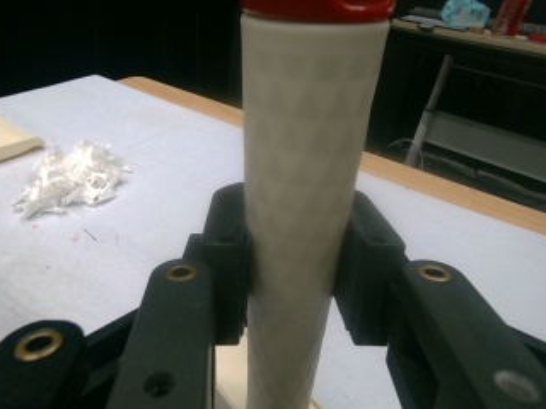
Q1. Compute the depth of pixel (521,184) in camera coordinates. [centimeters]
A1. ~187.6 centimeters

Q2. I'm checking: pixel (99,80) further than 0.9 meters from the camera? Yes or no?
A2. No

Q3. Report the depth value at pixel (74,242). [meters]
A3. ~0.319 meters

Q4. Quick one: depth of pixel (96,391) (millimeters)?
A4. ~59 millimeters

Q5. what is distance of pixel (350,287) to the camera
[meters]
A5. ~0.081 meters

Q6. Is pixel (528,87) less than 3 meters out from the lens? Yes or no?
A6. Yes

